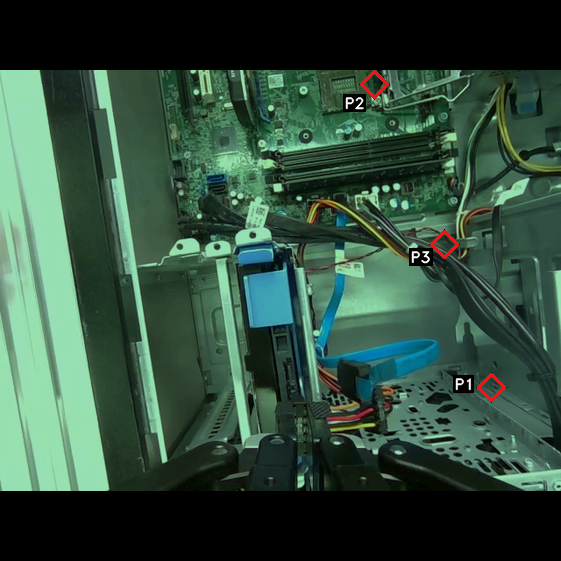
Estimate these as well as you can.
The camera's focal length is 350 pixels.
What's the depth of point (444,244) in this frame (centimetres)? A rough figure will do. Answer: approximately 31 cm
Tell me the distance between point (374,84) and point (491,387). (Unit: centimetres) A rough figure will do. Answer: approximately 27 cm
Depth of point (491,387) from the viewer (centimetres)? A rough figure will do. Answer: approximately 28 cm
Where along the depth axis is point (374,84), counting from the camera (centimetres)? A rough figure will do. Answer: approximately 30 cm
